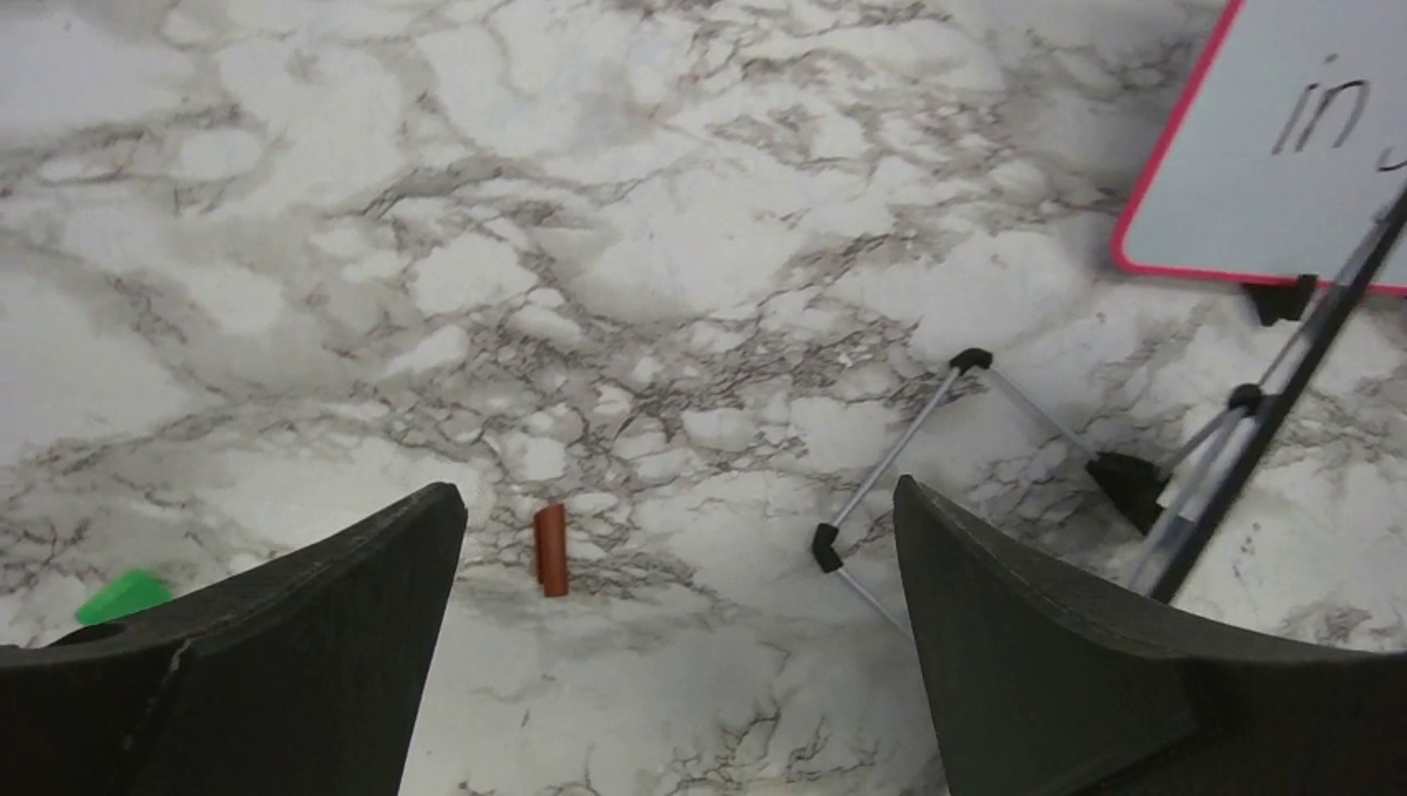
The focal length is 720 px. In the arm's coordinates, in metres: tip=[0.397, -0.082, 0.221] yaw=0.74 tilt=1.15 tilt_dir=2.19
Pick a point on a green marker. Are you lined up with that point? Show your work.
Green marker: at (133, 592)
Spot straight below the gripper: (574, 554)
Gap right in the image ≈ -0.171 m
Gap up in the image ≈ -0.018 m
Image right, in the arm's axes = (cos(yaw), sin(yaw)) = (cos(0.74), sin(0.74)) = (0.738, 0.674)
Image up, in the arm's axes = (-sin(yaw), cos(yaw)) = (-0.674, 0.738)
Move = gap right × image right + gap up × image up = -0.171 × (0.738, 0.674) + (-0.018) × (-0.674, 0.738) = (-0.114, -0.129) m
Goal = tip + move = (0.397, -0.082) + (-0.114, -0.129) = (0.283, -0.211) m
Length of the move = √((-0.114)² + (-0.129)²) = 0.172 m
Lined up (within 0.02 m)? 0.172 ≥ 0.02, so no
